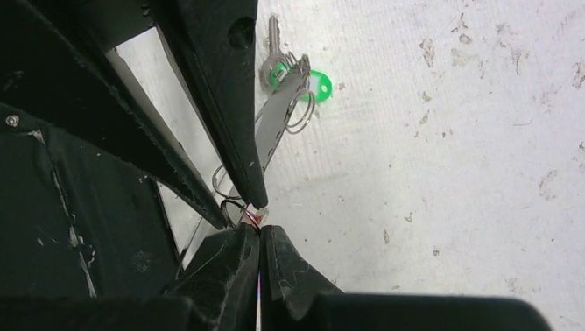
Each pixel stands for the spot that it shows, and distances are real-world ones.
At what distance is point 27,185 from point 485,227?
353 mm

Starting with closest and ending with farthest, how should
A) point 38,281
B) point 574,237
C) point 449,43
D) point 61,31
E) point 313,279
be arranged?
point 61,31
point 313,279
point 38,281
point 449,43
point 574,237

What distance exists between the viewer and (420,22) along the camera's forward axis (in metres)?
0.303

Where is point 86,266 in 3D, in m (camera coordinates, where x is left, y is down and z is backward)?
(0.150, 0.074, -0.263)

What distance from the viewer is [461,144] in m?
0.313

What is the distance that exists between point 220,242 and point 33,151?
21.7 centimetres

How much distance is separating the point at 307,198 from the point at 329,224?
0.027m

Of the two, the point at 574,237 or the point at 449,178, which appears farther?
the point at 574,237

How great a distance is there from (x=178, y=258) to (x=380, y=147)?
0.176 meters

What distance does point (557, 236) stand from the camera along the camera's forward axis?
1.088ft

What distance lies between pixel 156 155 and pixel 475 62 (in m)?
0.287

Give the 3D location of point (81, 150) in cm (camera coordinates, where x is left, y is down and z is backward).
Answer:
(15.0, -1.1, -26.1)

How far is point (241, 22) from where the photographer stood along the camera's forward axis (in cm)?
8.8

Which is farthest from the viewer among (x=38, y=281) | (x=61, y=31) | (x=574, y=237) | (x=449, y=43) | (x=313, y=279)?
(x=574, y=237)

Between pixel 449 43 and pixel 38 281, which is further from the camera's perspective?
pixel 449 43

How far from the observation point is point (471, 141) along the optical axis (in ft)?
1.031

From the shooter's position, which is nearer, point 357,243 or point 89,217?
point 89,217

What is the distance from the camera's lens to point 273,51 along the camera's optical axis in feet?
0.930

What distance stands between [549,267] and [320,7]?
0.942ft

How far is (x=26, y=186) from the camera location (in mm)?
254

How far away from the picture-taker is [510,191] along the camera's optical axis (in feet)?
1.057

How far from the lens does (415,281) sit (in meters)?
0.310

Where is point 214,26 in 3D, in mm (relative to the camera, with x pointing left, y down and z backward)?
(17, -30, -84)
